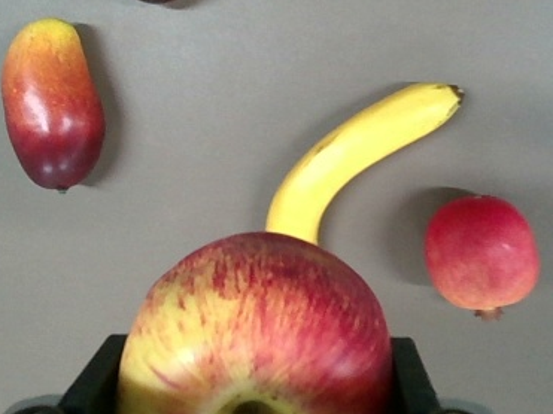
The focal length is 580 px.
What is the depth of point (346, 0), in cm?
41.7
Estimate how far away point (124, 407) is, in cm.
13.5
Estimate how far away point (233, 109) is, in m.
0.439
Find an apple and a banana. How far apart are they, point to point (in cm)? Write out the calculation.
Apple: at (255, 374), depth ≈ 13.0 cm
Banana: at (418, 109), depth ≈ 39.3 cm
Offset across the image ≈ 12.4 cm
Depth offset = 39.3 − 13.0 = 26.3 cm
Distance = √(offset across the image² + depth offset²) = √(12.4² + 26.3²) = 29.1 cm
